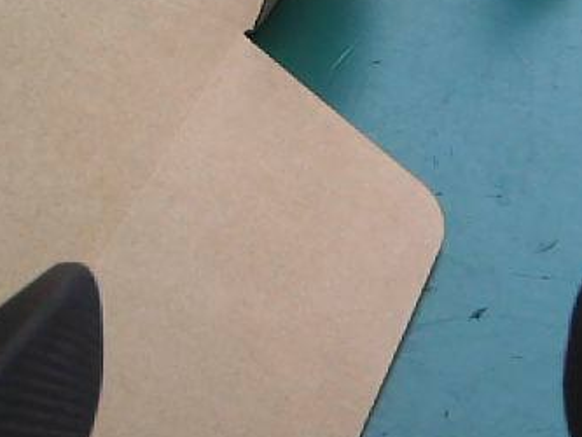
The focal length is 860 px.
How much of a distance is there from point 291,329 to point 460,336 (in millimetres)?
53

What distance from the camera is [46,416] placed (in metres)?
0.106

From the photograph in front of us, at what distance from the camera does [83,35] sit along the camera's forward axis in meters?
0.329

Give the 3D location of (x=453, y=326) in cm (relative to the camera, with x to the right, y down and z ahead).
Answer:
(5.1, 3.3, 27.7)

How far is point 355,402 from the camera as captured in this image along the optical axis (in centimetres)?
27.0

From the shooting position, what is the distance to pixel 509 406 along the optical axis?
0.874 feet

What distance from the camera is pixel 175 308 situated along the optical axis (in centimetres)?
28.4

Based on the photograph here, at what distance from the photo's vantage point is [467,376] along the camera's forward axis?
0.271 m

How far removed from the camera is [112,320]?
0.284 m

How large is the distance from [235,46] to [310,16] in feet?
0.104

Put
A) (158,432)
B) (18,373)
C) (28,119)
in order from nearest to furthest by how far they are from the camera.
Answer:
(18,373) → (158,432) → (28,119)

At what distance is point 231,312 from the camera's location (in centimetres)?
28.3

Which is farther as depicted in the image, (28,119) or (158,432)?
(28,119)

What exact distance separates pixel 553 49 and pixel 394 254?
0.102 m

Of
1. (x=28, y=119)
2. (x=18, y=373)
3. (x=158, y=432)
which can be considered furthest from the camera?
(x=28, y=119)

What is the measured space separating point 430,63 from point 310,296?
9.9cm

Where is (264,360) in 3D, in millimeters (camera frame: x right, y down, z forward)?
(-8, 43, 276)

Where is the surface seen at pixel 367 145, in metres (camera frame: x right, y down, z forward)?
(0.027, -0.025, 0.303)

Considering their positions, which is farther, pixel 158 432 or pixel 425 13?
pixel 425 13

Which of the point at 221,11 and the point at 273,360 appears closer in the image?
the point at 273,360

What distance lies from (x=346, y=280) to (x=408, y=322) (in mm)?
23

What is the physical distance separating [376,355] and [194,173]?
8.8 centimetres

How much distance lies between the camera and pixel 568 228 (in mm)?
287
